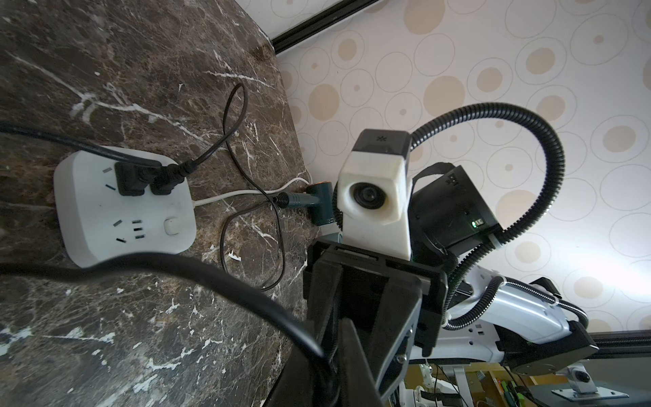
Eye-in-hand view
> Checking: how far is the spot at [467, 216] from my camera right now? Report lengths in centimeters.
approximately 18.8cm
> Between the spot at [575, 225] and the spot at [552, 153], which is further from where the shot was taken?
the spot at [575, 225]
> Camera-to-spot at [223, 79] range? Report lengths in centimeters.
approximately 41.4cm
